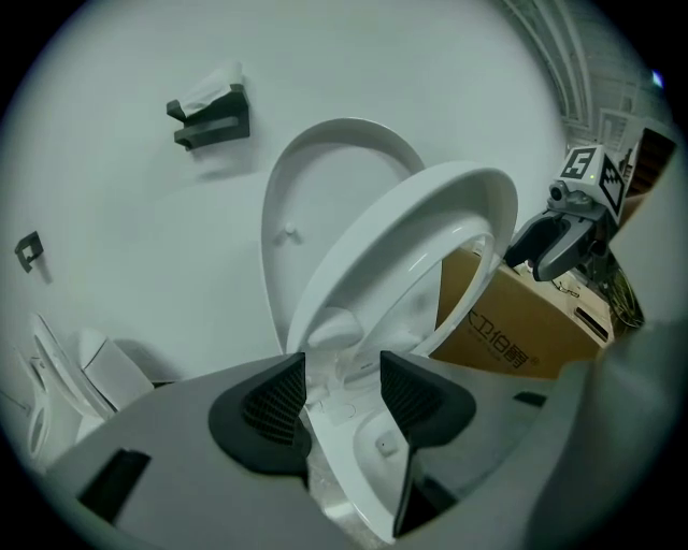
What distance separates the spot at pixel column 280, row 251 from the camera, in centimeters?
Roughly 24.9 cm.
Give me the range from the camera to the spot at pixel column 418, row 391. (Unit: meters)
0.057 m.
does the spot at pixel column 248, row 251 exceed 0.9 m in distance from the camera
No.
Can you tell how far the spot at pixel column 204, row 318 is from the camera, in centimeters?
Somewhere near 49.0 cm.
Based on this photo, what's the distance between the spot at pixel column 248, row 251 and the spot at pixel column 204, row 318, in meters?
I'd say 0.335 m.
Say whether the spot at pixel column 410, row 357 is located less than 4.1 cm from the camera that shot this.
No.
